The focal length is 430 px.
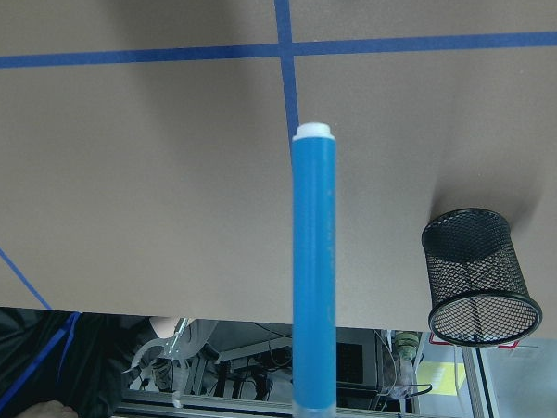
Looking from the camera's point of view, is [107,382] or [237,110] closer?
[237,110]

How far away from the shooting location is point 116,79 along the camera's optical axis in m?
0.35

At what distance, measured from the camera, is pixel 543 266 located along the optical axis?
17.53 inches

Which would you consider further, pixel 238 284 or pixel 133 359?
pixel 133 359

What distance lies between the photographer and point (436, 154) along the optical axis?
0.36 m

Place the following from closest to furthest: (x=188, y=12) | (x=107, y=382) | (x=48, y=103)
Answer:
(x=188, y=12), (x=48, y=103), (x=107, y=382)

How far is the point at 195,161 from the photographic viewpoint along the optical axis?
39.9cm

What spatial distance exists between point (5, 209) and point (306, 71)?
1.267ft

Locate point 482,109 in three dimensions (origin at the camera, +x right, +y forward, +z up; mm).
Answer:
(155, 326, 76)

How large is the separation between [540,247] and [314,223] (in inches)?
15.56

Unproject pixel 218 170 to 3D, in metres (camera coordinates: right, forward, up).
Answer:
(-0.057, 0.404, 0.037)

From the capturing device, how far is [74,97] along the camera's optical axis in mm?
364

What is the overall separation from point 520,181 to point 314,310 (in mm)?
319

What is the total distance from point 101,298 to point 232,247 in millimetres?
250

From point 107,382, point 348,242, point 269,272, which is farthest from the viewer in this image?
point 107,382

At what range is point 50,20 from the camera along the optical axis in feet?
1.04

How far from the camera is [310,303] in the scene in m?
0.13

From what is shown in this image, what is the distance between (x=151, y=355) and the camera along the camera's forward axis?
112.7cm

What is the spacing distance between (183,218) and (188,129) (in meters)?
0.12

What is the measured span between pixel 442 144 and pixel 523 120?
6.0 cm

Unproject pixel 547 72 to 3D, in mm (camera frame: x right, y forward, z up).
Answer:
(188, 299, 96)

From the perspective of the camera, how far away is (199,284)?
552 mm

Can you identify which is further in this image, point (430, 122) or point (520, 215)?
point (520, 215)
